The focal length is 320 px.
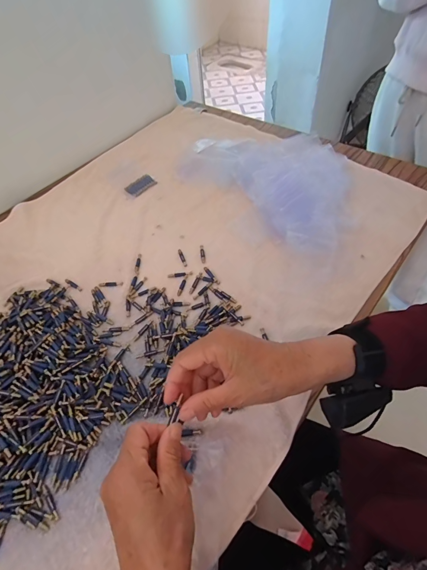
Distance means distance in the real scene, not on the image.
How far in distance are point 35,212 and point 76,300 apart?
254 mm

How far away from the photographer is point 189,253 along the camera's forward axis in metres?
0.55

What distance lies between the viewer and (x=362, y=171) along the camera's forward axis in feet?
2.06

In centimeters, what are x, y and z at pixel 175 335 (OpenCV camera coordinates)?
(-5.2, 6.9, 44.1)

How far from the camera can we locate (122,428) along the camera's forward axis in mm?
381

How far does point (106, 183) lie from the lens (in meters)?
0.68

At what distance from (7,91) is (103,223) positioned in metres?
0.28

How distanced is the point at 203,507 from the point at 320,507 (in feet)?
0.84

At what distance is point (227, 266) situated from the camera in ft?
1.71

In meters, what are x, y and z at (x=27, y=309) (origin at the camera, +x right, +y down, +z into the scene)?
(-0.282, 0.037, 0.489)

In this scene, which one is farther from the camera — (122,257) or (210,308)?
(122,257)

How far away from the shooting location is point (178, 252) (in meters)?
0.55

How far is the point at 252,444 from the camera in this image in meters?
0.36

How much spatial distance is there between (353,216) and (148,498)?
50.5 cm

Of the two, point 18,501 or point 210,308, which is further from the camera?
point 210,308

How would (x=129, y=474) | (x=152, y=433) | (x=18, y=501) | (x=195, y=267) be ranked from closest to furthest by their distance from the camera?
(x=129, y=474) < (x=152, y=433) < (x=18, y=501) < (x=195, y=267)

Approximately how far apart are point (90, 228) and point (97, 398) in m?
0.33

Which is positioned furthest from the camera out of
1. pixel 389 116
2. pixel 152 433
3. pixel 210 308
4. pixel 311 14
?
pixel 311 14

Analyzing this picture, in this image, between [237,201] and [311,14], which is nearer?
[237,201]

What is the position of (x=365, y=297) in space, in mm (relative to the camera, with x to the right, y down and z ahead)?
(219, 18, 466)

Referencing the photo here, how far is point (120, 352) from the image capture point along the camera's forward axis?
0.44 m

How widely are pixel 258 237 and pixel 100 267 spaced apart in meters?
0.27

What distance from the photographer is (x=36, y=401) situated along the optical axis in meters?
0.40
